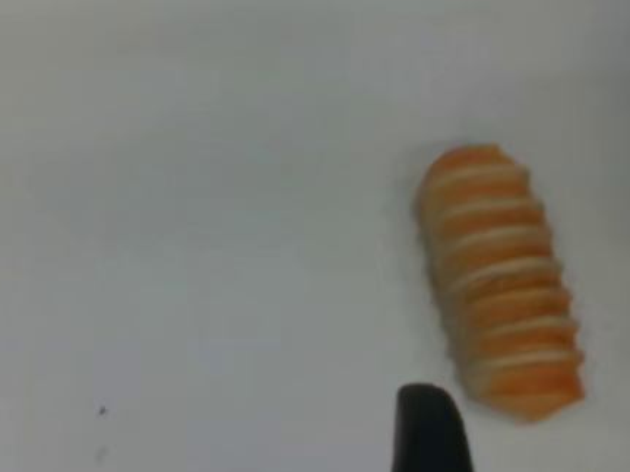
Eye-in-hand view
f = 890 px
What is the distance between the camera and pixel (493, 295), in cm? Answer in JSON.

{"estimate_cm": 44.6}

From where the camera sits, does pixel (391, 97) lie nearer than pixel (34, 398)? Answer in JSON.

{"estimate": false}

In three-dimensional space, how far apart are pixel (34, 398) and pixel (86, 269), in cm? Answer in JSON.

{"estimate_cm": 7.4}

